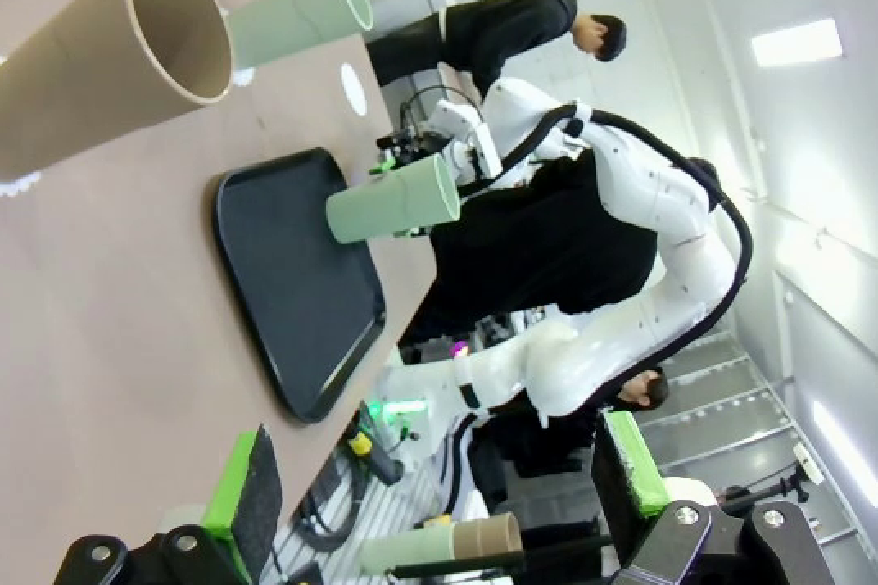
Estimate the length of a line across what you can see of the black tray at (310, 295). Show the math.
True span ≈ 26.3 cm
Opposite edges: (264, 164), (342, 389)
Span in pixels = √((342 − 264)² + (389 − 164)²) = 238 px
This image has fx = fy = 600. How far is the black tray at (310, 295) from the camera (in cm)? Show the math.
Distance from the camera = focal length × true span ÷ span in pixels = 600 × 26.3 ÷ 238 = 66.3 cm
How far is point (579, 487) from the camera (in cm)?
376.4
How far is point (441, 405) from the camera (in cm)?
108.4
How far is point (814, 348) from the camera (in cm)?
330.3
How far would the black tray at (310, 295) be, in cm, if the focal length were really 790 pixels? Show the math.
Distance from the camera = focal length × true span ÷ span in pixels = 790 × 26.3 ÷ 238 = 87.3 cm
